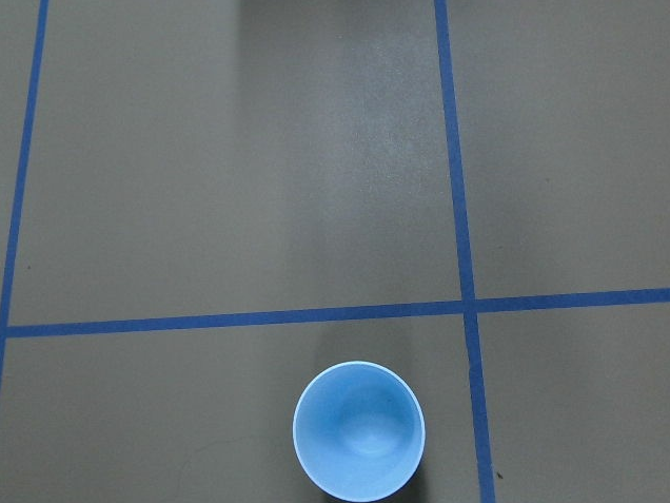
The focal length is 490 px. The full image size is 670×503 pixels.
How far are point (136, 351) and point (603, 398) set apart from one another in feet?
1.168

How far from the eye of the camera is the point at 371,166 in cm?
40.0

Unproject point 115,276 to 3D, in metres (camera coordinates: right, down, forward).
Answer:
(-0.189, 0.022, 0.418)

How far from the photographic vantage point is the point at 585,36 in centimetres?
39.3

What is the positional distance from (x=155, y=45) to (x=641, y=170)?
0.435m

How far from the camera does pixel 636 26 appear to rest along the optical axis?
38.8 centimetres

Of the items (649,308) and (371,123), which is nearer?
(649,308)

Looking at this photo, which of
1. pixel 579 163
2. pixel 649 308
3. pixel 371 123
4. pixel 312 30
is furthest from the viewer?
pixel 312 30

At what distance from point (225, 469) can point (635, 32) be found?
1.545 ft

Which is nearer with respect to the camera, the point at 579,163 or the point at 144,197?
the point at 579,163

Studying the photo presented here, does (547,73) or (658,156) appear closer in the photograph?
(658,156)

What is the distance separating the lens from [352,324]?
0.376 metres

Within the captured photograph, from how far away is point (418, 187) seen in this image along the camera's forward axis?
39.0 centimetres

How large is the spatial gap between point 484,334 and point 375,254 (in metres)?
0.101

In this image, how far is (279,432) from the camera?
1.208ft

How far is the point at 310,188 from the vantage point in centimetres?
40.5

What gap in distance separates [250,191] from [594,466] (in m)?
0.328

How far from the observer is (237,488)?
1.195 feet

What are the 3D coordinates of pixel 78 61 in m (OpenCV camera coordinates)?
(-0.251, -0.186, 0.474)

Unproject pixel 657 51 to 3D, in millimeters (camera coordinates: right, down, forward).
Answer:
(255, -158, 381)

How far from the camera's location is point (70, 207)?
1.445 feet

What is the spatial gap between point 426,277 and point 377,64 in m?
0.190

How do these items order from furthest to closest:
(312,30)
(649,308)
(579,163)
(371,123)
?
(312,30) > (371,123) > (579,163) > (649,308)
